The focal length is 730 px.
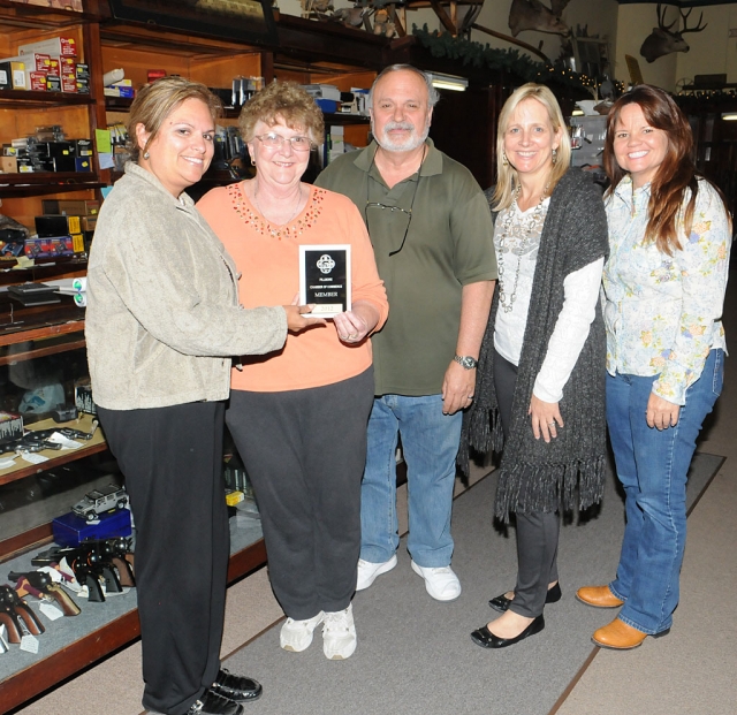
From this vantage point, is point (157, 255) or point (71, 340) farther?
point (71, 340)

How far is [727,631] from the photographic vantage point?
2479 mm

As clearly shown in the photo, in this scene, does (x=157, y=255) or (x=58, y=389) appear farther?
(x=58, y=389)

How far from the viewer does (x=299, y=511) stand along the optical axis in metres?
2.21

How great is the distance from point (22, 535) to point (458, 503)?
1928 millimetres

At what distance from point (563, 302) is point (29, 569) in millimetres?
1850

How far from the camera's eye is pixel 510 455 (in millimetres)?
2246

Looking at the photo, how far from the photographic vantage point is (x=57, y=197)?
3785mm

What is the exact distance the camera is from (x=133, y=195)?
1608 mm

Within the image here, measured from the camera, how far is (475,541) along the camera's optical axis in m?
3.12

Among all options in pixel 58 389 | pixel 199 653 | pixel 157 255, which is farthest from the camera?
pixel 58 389

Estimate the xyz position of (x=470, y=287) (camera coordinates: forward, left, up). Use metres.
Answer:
(2.30, -0.32, 0.22)

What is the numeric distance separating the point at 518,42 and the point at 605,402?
6207mm

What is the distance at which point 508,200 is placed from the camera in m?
2.25

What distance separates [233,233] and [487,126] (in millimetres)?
3952

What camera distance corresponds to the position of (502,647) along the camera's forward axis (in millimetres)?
2379

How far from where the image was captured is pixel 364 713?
6.89ft

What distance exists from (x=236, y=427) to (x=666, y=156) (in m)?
1.44

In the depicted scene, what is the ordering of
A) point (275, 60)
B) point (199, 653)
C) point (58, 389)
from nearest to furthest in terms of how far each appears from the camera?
point (199, 653), point (58, 389), point (275, 60)

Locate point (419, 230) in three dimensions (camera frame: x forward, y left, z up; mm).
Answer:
(2314, -162, 400)

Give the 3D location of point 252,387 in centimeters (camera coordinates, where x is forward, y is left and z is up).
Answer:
(206, 33, -8)

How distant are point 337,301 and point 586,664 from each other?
1400mm

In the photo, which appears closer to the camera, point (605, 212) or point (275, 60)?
point (605, 212)
